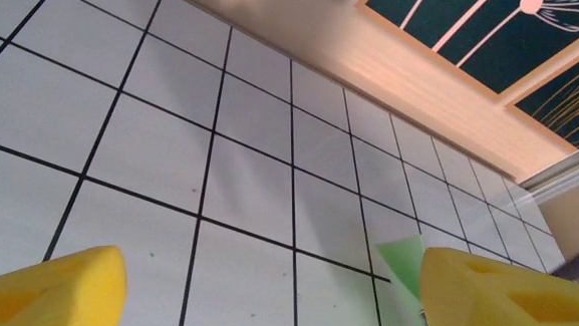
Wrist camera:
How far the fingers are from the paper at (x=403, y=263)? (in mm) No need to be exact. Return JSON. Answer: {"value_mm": 404}
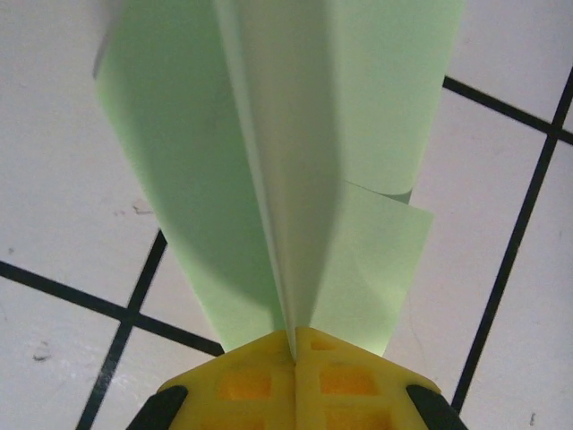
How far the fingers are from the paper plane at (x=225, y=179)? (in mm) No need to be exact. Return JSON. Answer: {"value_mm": 50}
